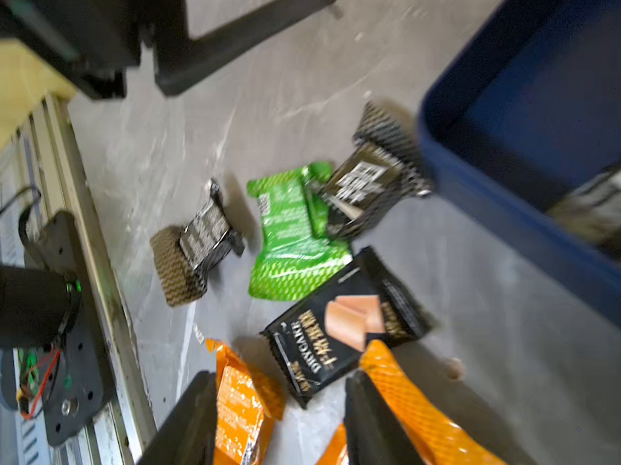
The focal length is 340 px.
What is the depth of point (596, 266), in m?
0.114
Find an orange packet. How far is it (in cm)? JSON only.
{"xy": [249, 393], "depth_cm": 19.2}
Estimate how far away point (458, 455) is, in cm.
13.9
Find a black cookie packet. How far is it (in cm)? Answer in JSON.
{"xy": [362, 305], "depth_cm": 18.4}
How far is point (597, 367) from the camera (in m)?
0.145
